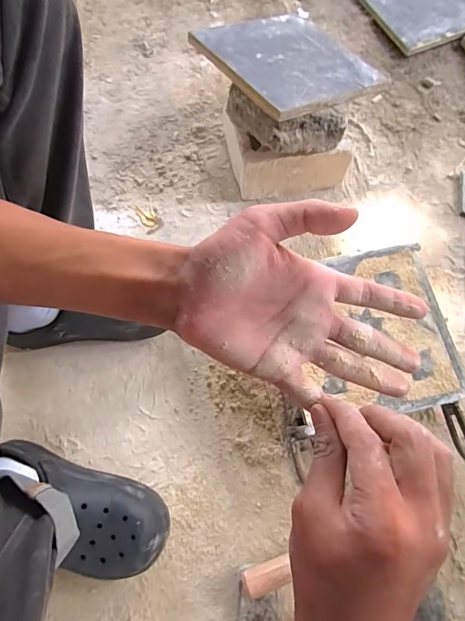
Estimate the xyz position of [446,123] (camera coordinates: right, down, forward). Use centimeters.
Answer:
(44.2, -39.0, 82.1)

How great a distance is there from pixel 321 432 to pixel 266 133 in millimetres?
516

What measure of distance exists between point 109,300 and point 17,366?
434mm

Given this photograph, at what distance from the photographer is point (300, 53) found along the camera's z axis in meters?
0.671

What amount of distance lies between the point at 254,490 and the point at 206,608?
0.530 feet

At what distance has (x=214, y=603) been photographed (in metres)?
0.553

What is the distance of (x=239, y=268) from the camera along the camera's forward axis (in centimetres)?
23.6

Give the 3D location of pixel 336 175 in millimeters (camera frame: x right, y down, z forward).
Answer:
(188, -249, 724)

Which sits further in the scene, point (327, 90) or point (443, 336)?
point (327, 90)

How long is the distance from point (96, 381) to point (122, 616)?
31.7 cm

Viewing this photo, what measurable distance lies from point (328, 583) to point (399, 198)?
28.09 inches

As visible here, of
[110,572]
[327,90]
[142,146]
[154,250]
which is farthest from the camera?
[142,146]

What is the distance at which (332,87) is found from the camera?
632 millimetres

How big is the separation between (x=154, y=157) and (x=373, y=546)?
0.744 m

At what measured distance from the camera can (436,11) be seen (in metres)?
0.892

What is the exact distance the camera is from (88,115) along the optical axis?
2.594 ft

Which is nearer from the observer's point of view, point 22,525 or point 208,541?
point 22,525

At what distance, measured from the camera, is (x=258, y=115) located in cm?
61.2

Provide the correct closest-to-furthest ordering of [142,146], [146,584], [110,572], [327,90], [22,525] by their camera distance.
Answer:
[22,525] → [110,572] → [146,584] → [327,90] → [142,146]

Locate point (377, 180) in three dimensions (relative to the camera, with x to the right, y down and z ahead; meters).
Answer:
(0.282, -0.256, 0.772)

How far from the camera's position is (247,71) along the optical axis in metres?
0.616

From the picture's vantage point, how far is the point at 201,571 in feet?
1.843

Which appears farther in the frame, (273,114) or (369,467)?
(273,114)
